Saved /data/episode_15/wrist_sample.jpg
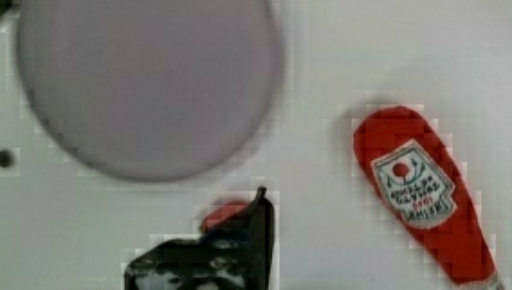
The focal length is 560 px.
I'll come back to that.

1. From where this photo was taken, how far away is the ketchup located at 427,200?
472 millimetres
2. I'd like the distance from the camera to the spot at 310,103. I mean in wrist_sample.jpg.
471 millimetres
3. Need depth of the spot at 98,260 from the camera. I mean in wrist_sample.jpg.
488 millimetres
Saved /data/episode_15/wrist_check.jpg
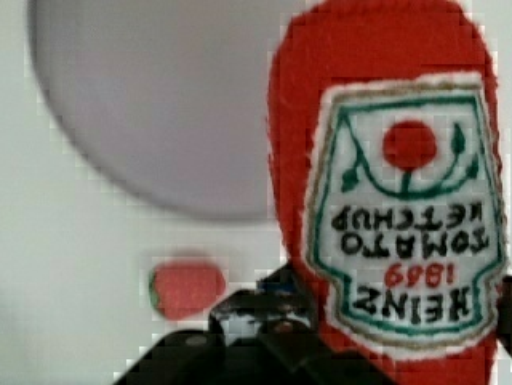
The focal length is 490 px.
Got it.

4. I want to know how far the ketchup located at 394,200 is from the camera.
140 millimetres
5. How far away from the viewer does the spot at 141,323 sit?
345 millimetres
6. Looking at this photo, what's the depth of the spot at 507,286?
141 millimetres
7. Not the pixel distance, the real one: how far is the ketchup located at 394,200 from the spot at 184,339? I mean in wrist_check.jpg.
71 millimetres
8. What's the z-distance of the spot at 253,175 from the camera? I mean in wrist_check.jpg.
344 millimetres
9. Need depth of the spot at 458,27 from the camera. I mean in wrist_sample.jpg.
470 millimetres
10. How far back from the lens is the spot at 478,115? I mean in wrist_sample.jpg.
477 millimetres
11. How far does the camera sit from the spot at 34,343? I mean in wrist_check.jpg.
352 millimetres
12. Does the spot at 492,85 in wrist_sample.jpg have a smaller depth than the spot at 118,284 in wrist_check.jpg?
no
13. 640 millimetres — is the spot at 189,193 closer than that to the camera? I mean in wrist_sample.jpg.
yes
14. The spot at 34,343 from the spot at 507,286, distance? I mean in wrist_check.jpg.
318 millimetres
